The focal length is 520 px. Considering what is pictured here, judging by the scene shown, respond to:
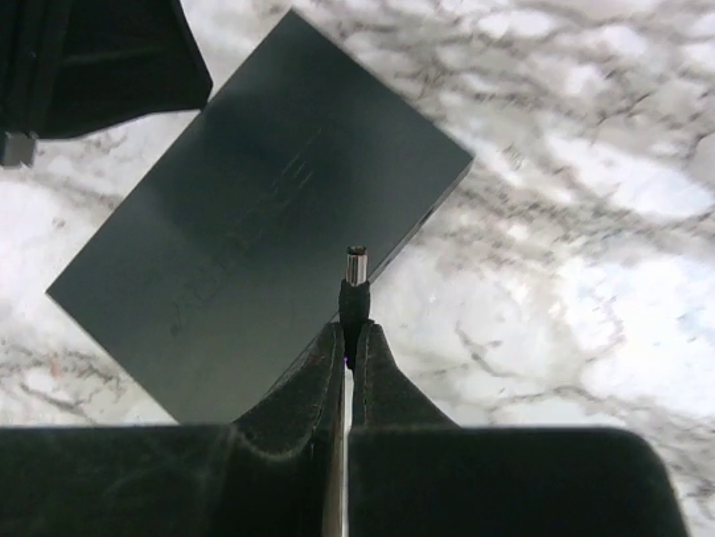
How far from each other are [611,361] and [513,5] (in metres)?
0.163

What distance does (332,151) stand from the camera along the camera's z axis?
209mm

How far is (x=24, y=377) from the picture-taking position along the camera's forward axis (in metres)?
0.245

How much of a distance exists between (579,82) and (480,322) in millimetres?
114

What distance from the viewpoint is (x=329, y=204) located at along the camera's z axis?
8.17 inches

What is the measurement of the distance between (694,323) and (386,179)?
0.143 m

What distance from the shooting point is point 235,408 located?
8.18 inches

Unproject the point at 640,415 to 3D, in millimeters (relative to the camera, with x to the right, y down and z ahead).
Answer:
(119, 62, 212)

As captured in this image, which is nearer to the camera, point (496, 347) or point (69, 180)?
point (496, 347)

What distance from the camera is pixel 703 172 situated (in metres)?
0.216

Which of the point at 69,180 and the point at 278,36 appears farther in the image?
the point at 69,180

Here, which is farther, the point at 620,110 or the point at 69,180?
the point at 69,180

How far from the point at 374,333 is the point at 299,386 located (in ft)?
0.130

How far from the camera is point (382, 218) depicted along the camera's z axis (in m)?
0.205

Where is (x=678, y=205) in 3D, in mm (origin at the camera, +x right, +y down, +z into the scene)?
(138, -27, 216)

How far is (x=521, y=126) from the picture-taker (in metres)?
0.226

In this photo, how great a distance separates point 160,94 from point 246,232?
0.195 ft

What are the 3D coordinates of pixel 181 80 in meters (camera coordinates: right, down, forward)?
(-0.061, -0.066, 0.182)

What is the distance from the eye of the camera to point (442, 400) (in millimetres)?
222

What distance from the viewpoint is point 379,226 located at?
205 millimetres

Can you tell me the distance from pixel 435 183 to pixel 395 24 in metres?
0.086
